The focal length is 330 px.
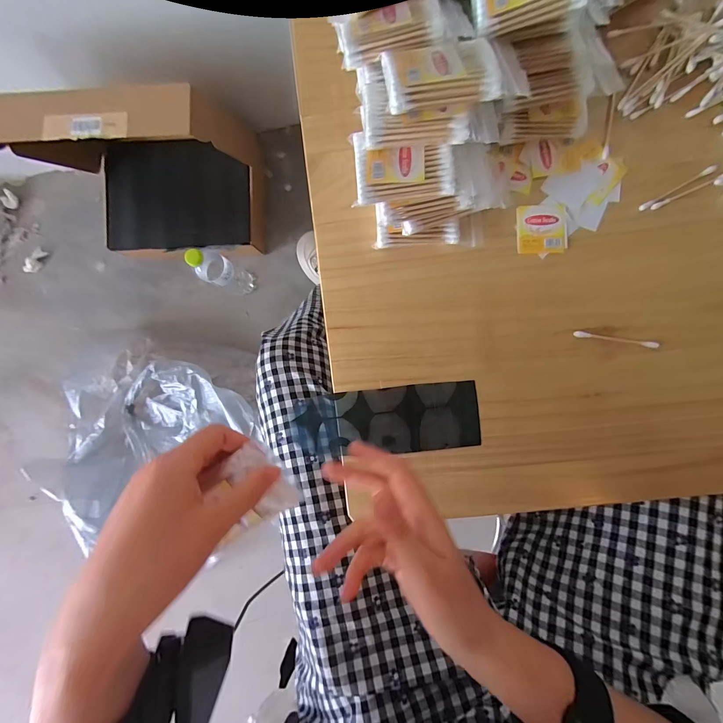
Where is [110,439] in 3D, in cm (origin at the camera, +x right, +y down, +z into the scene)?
(-56.3, 17.6, 74.4)

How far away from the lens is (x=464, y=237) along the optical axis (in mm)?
293

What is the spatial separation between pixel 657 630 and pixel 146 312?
3.492 ft

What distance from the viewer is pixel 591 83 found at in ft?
0.864

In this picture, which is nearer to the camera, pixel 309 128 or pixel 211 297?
pixel 309 128

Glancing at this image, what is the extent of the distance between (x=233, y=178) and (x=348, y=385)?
66.8cm

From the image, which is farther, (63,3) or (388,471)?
(63,3)

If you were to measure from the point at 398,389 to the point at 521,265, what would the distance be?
6.21 inches

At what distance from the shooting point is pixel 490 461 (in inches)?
11.86

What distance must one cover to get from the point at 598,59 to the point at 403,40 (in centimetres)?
15.7

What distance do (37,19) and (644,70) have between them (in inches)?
78.61

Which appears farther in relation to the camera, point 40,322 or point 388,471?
point 40,322

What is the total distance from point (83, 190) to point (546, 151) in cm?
100.3

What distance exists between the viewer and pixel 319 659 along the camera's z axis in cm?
29.4

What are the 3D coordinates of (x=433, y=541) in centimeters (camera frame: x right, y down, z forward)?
(4.7, 11.9, 21.8)

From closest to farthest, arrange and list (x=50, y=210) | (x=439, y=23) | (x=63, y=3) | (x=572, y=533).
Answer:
1. (x=439, y=23)
2. (x=572, y=533)
3. (x=50, y=210)
4. (x=63, y=3)

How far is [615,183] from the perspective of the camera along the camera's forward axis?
0.973 feet

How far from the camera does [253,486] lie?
22.8 centimetres

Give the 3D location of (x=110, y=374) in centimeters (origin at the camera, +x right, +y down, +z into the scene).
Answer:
(-56.5, 2.8, 74.5)

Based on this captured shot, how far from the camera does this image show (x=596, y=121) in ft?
0.965

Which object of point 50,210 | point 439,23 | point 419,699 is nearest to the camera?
point 439,23

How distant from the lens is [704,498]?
0.310m

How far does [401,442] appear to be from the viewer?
1.006 ft
